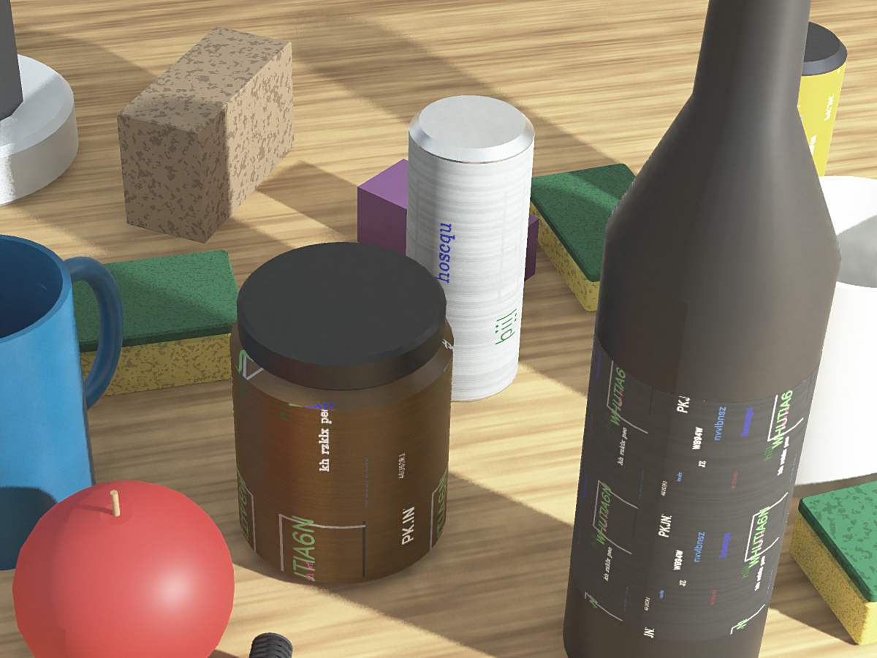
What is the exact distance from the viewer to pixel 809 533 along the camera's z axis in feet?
2.21

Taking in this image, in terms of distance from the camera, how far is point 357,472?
0.63m

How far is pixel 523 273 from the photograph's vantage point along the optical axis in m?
0.74

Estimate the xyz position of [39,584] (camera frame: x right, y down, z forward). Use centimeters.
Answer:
(-13.9, 8.9, 58.6)

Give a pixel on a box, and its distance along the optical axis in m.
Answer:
(207,133), 0.836 m

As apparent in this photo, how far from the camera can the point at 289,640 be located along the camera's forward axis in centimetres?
62.2

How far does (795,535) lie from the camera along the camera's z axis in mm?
685

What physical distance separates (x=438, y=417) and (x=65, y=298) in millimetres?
148

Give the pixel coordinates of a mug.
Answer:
(47,382)

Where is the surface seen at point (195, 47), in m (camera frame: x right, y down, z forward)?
(-0.130, -0.150, 0.897)

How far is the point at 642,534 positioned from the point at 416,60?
523 mm

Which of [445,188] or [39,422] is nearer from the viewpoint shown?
[39,422]

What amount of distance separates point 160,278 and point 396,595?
0.674ft

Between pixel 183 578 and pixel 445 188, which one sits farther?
pixel 445 188

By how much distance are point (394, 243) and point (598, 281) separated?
109 millimetres

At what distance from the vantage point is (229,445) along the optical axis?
739mm

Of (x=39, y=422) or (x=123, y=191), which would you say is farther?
(x=123, y=191)

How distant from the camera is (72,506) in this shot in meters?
0.60

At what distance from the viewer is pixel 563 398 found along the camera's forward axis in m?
0.77
